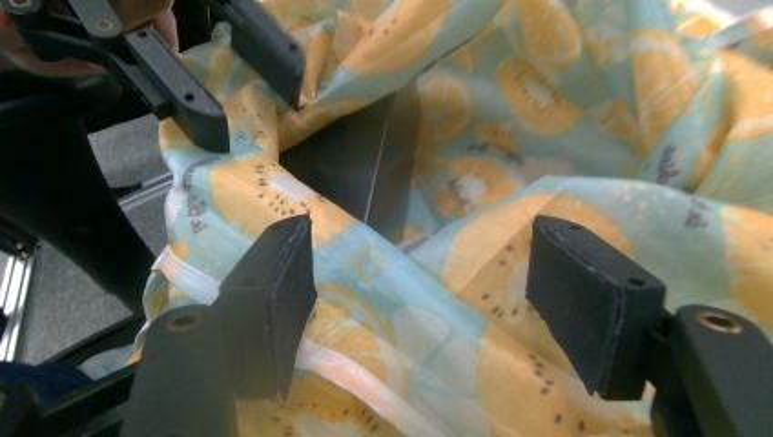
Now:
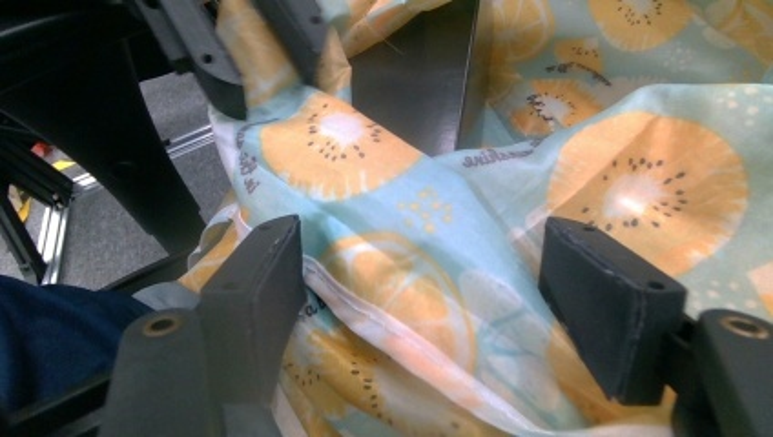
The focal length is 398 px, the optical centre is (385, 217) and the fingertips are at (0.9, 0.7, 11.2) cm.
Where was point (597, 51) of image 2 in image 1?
[511, 133]
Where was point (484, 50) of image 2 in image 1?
[409, 131]
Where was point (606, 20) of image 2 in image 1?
[518, 108]
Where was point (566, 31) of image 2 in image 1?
[485, 113]
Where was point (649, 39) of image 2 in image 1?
[554, 126]
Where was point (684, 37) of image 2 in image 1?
[580, 127]
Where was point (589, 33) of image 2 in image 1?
[505, 116]
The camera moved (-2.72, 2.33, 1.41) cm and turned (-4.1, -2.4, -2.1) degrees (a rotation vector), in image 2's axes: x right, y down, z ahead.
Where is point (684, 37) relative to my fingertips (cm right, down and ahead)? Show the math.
In image 1: (580, 127)
Lens distortion: small
Without the rotation = (580, 127) rotated by (4.1, 2.4, 2.1) degrees = (609, 102)
Shift in x = 609 - 684 = -75 px
Pixels from centre = 609 - 385 = 224 px
Depth = (focal length * move right - pixels from centre * move ahead) / shift = (398 * (-2.72) - 224 * 1.41) / (-75) = (-1082.56 - 315.84) / (-75) = -1398.4 / (-75) = 18.6 cm
Right of the camera ≈ 14.1 cm
Down from the camera ≈ -8.6 cm
Offset = (right, down, depth) - fingertips = (14.1, -8.6, 18.6) - (0.9, 0.7, 11.2) = (13.2, -9.3, 7.4) cm
If I closed now, would that point be between the fingertips? no
